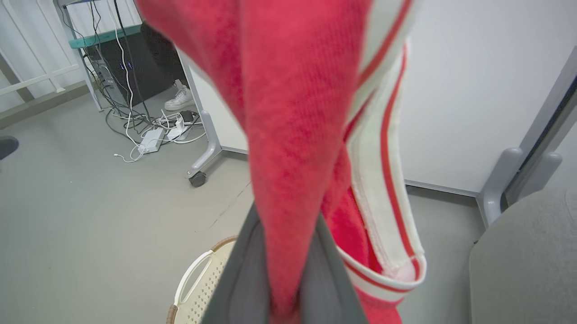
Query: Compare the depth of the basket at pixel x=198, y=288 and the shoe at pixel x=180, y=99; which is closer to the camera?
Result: That would be the basket.
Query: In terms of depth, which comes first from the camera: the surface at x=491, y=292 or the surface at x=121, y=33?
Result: the surface at x=491, y=292
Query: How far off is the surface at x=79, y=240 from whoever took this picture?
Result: About 28.4 inches from the camera.
